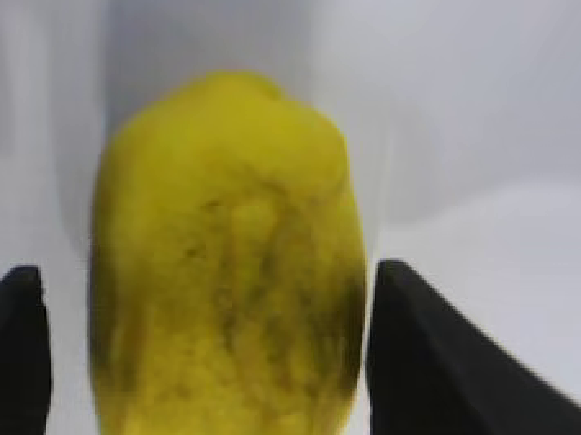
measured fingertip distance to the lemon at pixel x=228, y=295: 15 millimetres
